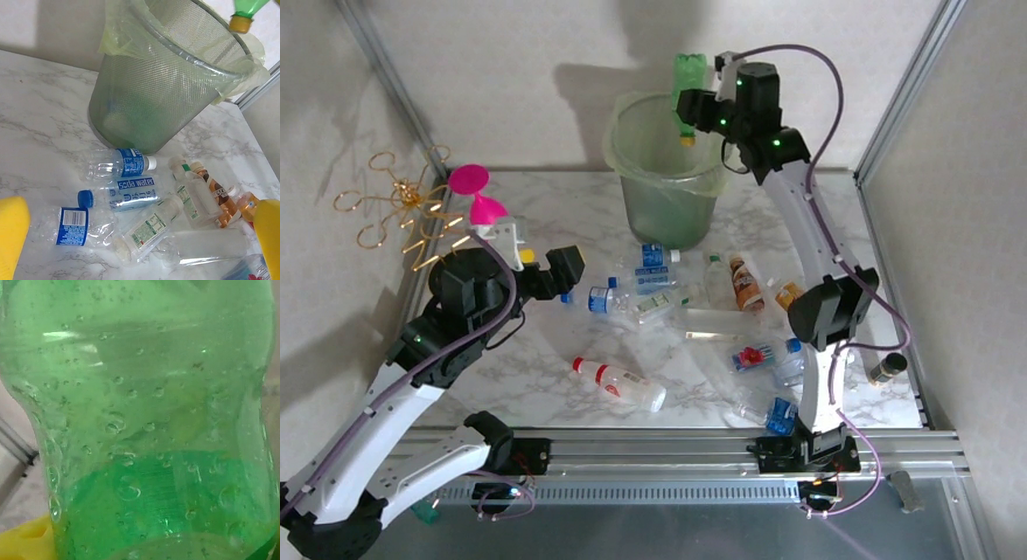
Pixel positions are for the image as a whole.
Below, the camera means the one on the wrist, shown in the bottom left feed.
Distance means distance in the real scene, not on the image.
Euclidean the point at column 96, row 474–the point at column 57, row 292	35 mm
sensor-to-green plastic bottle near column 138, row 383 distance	69 mm
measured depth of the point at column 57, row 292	69 mm
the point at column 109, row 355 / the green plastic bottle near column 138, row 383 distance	7 mm
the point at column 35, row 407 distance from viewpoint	75 mm
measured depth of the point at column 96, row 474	71 mm
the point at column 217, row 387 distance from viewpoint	73 mm
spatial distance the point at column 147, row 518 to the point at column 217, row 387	28 mm
